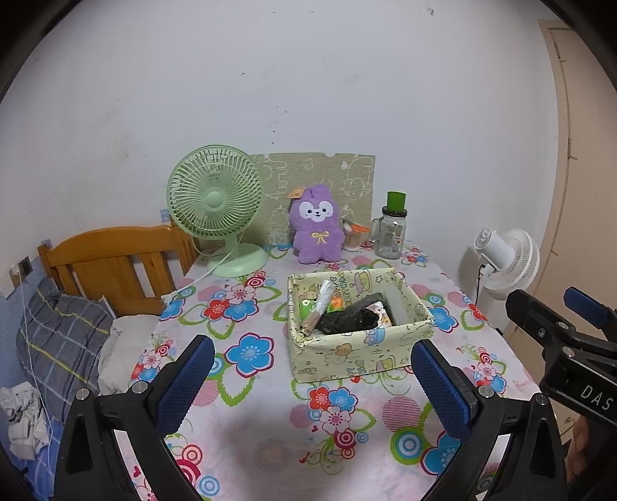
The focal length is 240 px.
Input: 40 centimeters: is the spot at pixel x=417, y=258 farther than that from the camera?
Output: yes
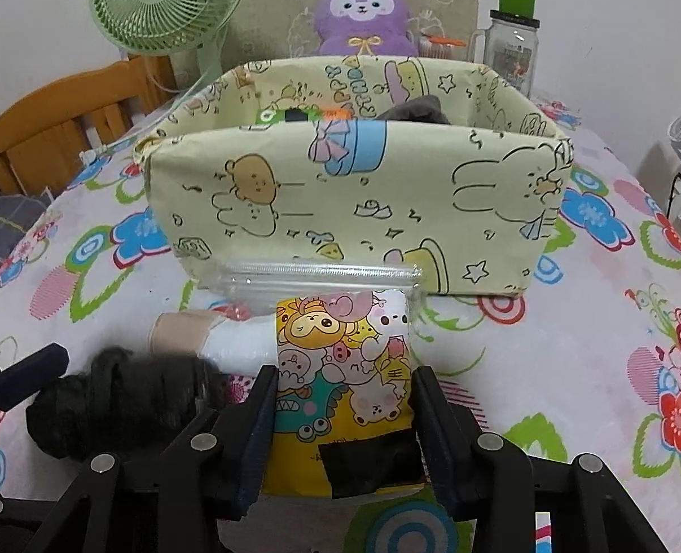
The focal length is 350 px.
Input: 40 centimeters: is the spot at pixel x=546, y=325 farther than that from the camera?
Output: no
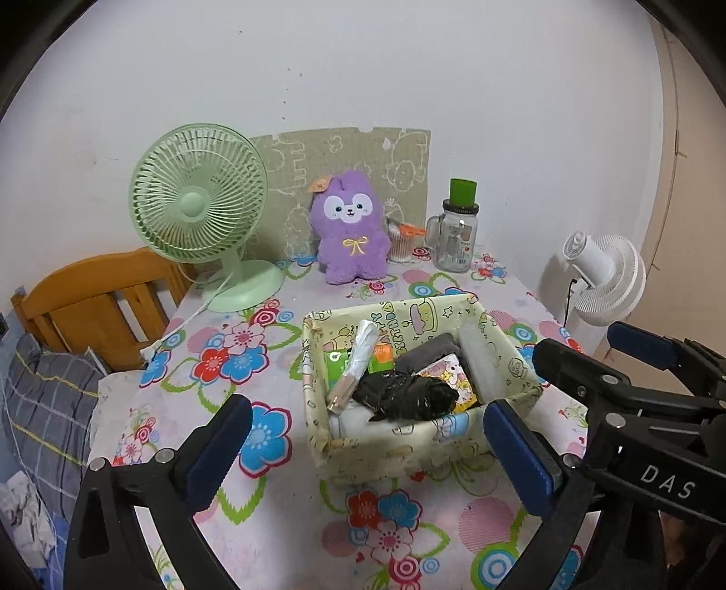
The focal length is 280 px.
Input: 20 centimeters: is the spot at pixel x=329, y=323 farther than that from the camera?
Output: yes
